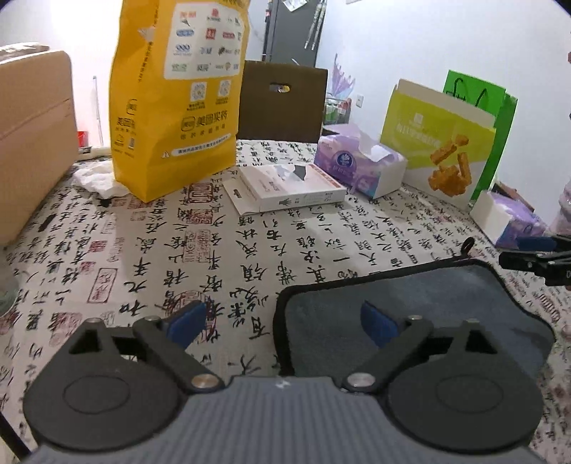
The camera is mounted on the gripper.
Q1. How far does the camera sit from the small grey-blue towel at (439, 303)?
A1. 22.9 cm

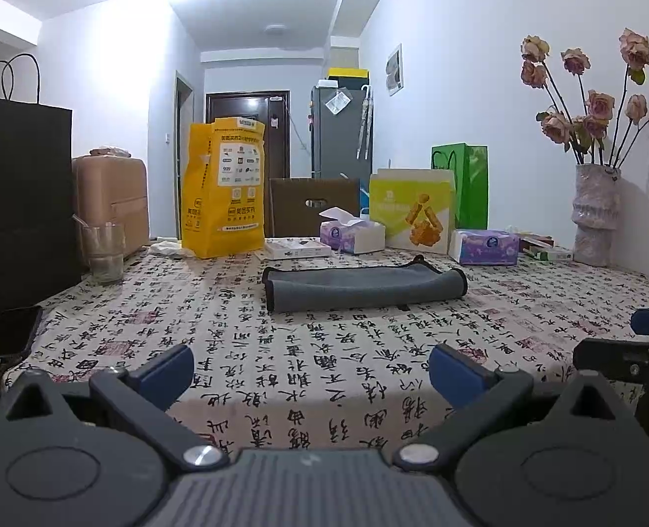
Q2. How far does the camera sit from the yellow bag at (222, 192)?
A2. 76.1 cm

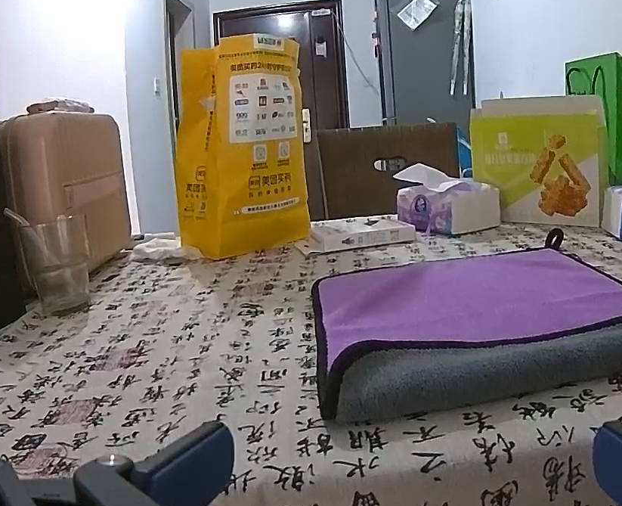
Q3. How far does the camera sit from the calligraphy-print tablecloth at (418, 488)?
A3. 25.1 cm

